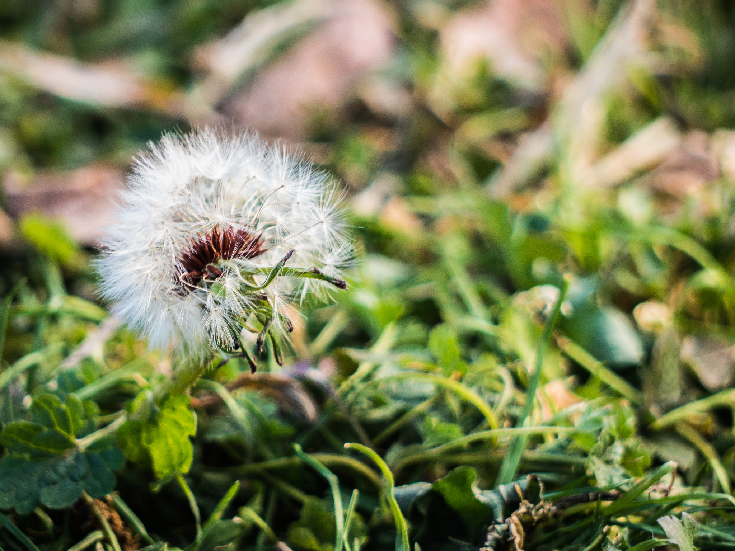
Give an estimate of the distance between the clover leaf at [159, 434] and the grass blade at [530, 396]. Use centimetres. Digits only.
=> 6.3
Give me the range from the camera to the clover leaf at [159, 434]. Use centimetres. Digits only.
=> 10.3
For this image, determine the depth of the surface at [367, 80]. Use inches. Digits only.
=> 8.9
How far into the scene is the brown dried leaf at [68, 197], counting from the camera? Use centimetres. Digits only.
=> 18.0
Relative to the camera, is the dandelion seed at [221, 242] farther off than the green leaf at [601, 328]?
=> Nope
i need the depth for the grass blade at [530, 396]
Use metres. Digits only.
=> 0.119
